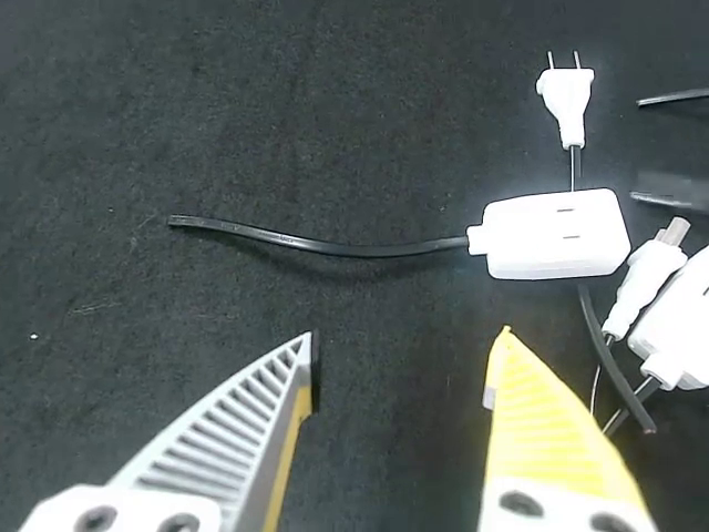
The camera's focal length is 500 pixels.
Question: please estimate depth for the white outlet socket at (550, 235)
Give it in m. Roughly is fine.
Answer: The white outlet socket at (550, 235) lies at roughly 0.19 meters from the camera.

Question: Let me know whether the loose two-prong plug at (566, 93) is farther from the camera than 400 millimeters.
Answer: No

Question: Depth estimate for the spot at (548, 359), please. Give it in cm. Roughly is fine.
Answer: The estimated depth of the spot at (548, 359) from the camera is 19 centimeters.

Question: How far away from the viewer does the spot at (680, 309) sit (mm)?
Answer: From the viewpoint of this photo, the spot at (680, 309) is 181 millimeters away.

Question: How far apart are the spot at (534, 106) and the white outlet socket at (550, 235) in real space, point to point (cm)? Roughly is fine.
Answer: Between the spot at (534, 106) and the white outlet socket at (550, 235), the distance is 8 centimeters.

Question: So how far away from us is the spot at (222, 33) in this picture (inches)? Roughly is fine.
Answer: The range from the camera to the spot at (222, 33) is 10 inches.

